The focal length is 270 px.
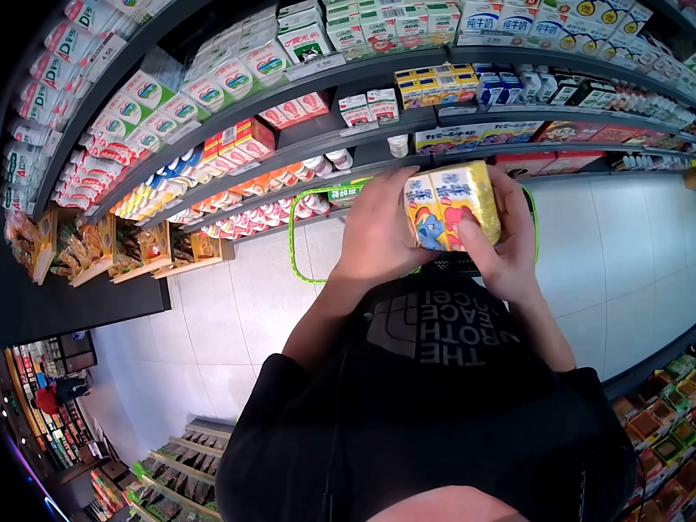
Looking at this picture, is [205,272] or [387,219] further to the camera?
[205,272]

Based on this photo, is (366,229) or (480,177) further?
(366,229)

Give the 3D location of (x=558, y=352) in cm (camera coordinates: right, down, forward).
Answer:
(27.4, 12.2, 25.6)

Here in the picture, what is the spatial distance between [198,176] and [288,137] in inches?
12.06

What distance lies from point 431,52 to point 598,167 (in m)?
1.399

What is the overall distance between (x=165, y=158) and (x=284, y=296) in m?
1.069

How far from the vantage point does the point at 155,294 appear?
153.5 cm

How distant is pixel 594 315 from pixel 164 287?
2.876m

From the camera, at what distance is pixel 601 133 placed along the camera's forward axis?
56.7 centimetres

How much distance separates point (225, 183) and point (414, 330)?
0.742 m

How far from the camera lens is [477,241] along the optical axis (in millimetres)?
218

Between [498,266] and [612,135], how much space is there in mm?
1057

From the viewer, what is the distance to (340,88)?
64.8cm

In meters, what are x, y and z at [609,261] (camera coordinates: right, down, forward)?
(1.513, -0.008, 0.995)

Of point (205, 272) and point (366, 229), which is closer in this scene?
point (366, 229)

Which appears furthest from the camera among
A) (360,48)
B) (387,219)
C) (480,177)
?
(360,48)

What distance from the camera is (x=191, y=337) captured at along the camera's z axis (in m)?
1.639

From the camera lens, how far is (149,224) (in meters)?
0.874

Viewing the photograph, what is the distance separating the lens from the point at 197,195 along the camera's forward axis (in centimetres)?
77.8

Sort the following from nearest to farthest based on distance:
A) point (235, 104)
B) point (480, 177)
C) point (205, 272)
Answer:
point (480, 177) → point (235, 104) → point (205, 272)

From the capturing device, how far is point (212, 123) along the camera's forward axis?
465mm

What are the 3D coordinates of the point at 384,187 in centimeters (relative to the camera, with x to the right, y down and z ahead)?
(3.8, -7.9, 27.9)

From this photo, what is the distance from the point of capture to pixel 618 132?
0.524 metres
